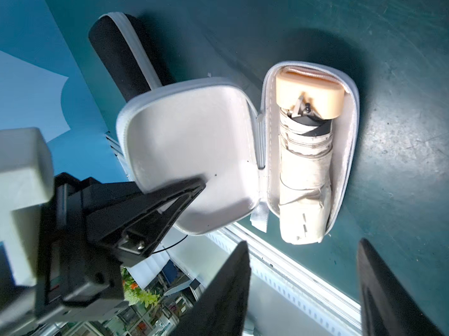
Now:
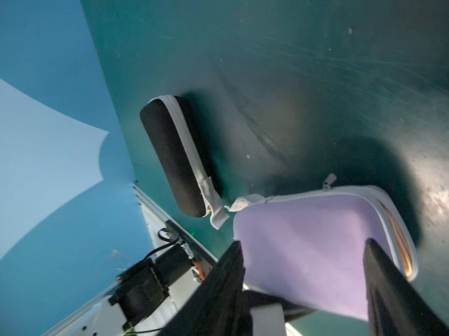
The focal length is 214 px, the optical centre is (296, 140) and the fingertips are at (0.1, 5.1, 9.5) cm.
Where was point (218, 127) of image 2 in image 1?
[176, 46]
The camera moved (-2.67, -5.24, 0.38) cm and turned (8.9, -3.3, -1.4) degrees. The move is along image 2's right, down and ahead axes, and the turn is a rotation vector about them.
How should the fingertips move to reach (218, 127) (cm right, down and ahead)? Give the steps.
Same point in image 1: (176, 46)
Lens distortion: small, but non-square pixels can throw off triangulation
Depth ≈ 27.7 cm
Right of the camera = (x - centre x) · depth / focal length = (218 - 296) · 27.7 / 214 = -10.1 cm
Down from the camera = (y - centre y) · depth / focal length = (127 - 140) · 27.7 / 214 = -1.7 cm
Offset = (right, down, depth) - fingertips = (-10.1, -1.7, 27.7) - (0.1, 5.1, 9.5) = (-10.2, -6.8, 18.2) cm
If I closed now, would that point be between the fingertips? no
